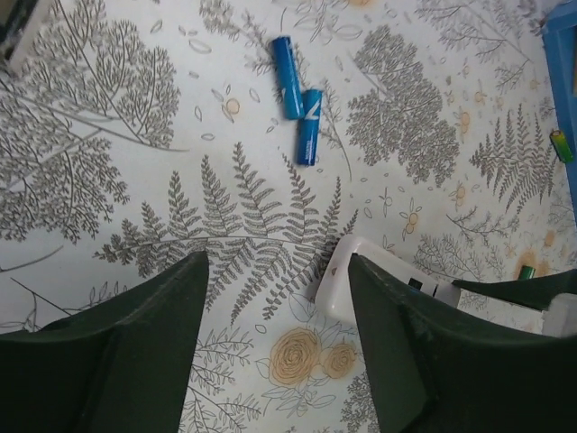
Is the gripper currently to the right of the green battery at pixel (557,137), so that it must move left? No.
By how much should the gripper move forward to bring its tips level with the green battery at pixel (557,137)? 8.3 inches.
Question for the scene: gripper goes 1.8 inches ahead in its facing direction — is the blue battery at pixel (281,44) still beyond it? Yes.
